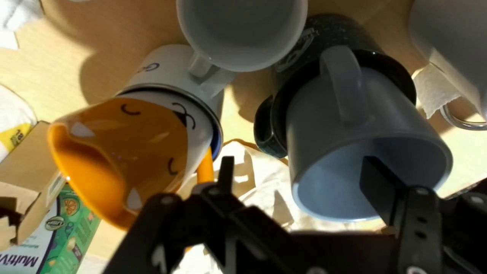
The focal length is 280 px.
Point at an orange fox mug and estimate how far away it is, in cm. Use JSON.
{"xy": [129, 145], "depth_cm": 15.6}
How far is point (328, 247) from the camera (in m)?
0.09
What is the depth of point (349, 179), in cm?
20.8
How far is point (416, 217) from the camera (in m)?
0.09
